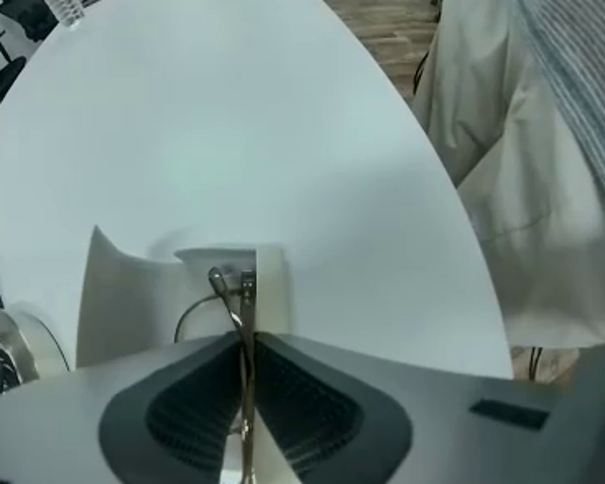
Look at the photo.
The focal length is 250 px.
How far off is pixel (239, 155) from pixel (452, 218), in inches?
6.0 inches
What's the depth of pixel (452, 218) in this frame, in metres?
0.158 metres
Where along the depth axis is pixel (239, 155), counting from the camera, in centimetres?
16.9 centimetres
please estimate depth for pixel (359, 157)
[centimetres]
17.0 centimetres
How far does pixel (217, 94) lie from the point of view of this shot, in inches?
7.4 inches
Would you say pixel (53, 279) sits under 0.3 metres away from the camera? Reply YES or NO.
YES
